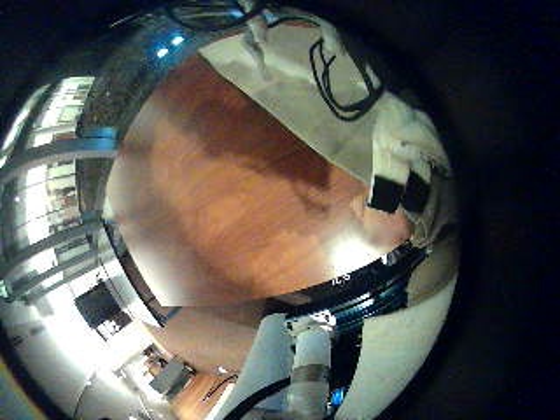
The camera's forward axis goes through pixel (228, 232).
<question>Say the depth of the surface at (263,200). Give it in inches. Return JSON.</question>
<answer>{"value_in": 8}</answer>
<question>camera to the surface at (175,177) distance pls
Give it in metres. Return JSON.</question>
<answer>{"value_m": 0.26}</answer>
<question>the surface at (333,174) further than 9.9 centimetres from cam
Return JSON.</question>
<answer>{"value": true}</answer>
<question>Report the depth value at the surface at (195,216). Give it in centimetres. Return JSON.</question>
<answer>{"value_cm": 27}</answer>
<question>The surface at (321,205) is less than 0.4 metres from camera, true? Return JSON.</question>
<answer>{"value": true}</answer>
